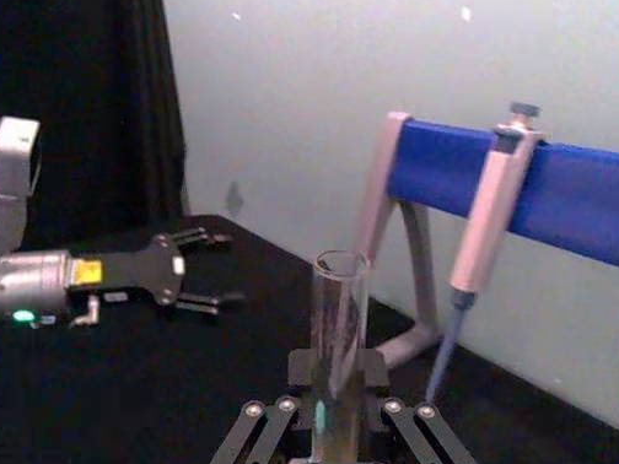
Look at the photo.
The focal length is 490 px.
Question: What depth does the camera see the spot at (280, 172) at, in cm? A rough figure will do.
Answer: 77 cm

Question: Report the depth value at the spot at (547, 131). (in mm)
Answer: 430 mm

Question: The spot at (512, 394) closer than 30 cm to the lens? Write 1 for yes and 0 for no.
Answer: 0

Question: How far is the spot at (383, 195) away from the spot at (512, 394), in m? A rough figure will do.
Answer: 0.24 m

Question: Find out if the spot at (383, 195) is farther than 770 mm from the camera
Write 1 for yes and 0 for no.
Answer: 0

